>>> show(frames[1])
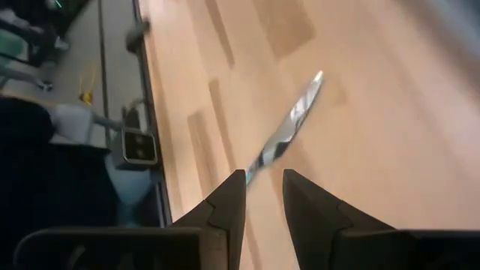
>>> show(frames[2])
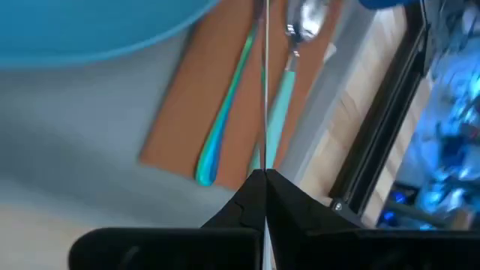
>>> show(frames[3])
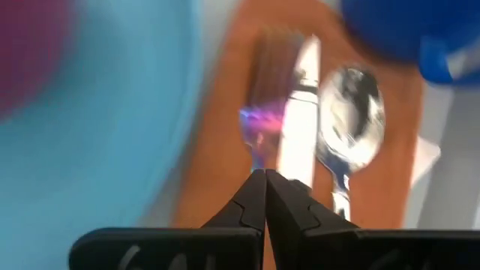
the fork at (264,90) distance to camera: 5in
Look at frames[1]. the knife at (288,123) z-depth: 9in
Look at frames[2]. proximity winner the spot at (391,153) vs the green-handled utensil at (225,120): the green-handled utensil at (225,120)
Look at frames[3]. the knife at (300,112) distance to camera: 5in
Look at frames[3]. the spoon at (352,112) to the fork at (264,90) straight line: 2in
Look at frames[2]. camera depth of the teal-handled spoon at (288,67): 8in
